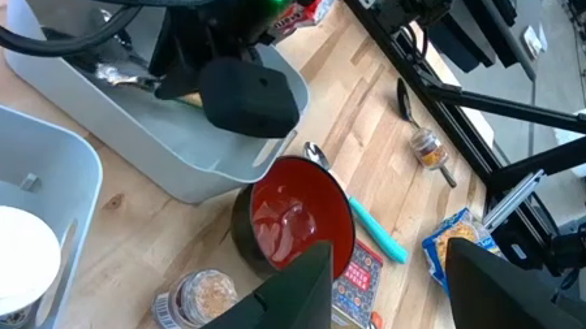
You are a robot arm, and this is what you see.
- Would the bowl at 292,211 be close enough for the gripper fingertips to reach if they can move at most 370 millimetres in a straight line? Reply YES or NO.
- YES
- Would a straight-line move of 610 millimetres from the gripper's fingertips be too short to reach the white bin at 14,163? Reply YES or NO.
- NO
